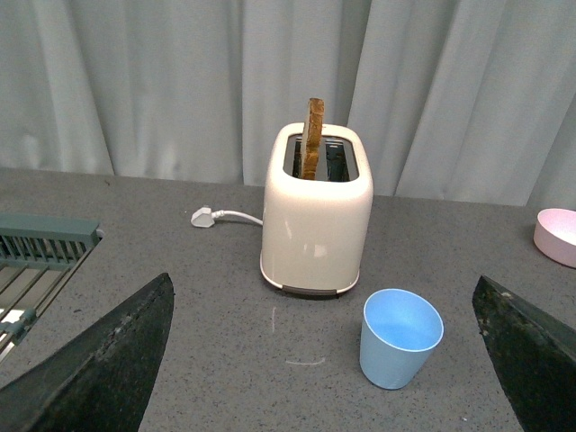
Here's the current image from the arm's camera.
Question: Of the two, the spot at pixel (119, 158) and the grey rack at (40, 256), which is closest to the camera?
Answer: grey rack at (40, 256)

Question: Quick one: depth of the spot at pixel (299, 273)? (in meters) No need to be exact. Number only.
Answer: 0.44

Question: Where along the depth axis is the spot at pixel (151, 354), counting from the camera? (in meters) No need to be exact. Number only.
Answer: 0.09

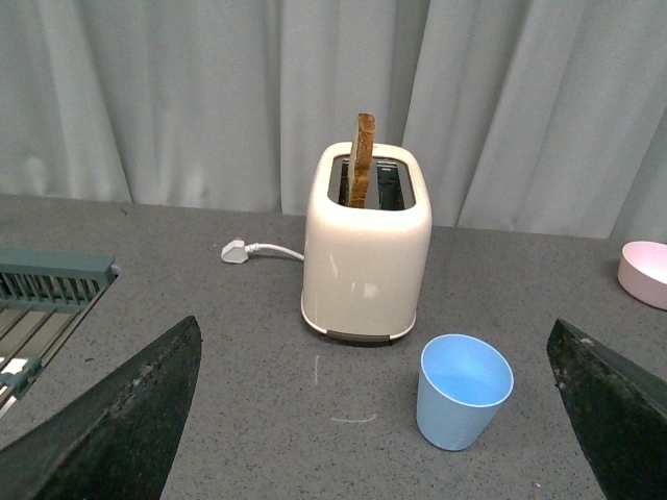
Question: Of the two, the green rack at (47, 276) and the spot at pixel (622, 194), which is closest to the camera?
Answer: green rack at (47, 276)

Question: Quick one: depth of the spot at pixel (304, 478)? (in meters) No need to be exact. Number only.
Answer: 0.35

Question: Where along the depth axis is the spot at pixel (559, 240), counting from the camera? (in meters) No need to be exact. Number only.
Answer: 0.71

